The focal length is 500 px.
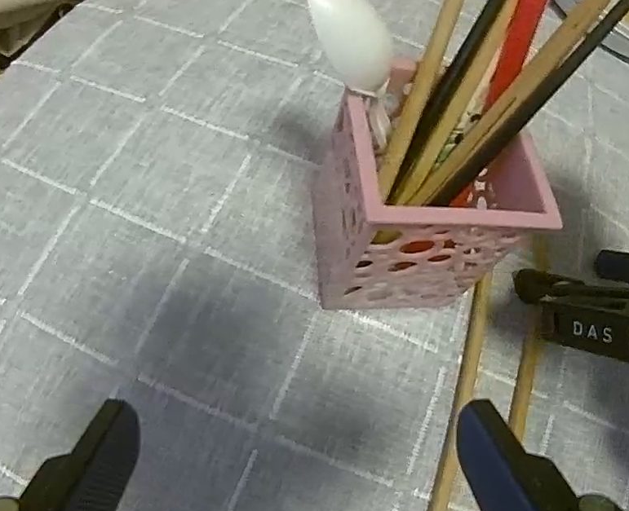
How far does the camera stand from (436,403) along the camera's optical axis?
233 millimetres

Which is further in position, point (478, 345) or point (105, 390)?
point (478, 345)

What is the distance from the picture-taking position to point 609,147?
1.120ft

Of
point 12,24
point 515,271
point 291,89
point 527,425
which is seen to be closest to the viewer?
point 527,425

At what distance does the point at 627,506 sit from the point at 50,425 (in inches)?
12.24

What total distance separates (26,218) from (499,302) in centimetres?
26.2

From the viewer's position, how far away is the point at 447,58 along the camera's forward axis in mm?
347

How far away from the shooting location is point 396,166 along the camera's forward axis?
0.670ft

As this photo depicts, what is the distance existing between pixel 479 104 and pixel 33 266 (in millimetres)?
225

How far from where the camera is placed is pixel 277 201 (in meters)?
0.27

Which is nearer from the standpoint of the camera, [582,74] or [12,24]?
[582,74]

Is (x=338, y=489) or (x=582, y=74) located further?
(x=582, y=74)

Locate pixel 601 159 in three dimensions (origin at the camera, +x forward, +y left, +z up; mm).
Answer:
(333, -219, 75)

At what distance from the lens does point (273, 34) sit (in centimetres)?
32.7

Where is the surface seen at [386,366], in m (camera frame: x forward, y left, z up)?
(0.238, -0.035, -0.054)

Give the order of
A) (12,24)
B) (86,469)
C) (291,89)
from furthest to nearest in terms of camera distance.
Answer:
(12,24) > (291,89) > (86,469)

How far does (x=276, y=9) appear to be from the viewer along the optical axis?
13.40 inches

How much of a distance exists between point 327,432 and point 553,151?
250mm

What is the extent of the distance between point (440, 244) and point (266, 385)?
102 mm

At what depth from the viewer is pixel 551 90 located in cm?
17.2

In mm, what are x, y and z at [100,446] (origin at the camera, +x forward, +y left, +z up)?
(92, 44, -39)

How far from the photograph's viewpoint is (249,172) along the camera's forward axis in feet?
0.89

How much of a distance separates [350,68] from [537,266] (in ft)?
0.58
